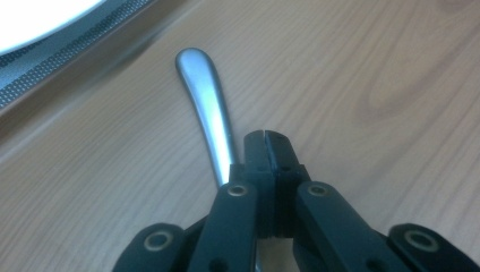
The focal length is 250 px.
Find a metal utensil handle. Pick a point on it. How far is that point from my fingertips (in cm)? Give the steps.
Where the fingertips would meet: at (261, 152), depth: about 11.4 cm
Metal utensil handle: at (206, 107), depth: about 12.1 cm
Ahead = object depth - fingertip depth = 12.1 - 11.4 = 0.7 cm
Right of the fingertips: about -2.6 cm
Down from the fingertips: about -2.2 cm
Total distance = sqrt(ahead^2 + right^2 + down^2) = sqrt(0.7^2 + (-2.6)^2 + (-2.2)^2) = 3.5 cm
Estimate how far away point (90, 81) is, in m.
0.122
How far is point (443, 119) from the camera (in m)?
0.128
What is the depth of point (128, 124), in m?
0.118
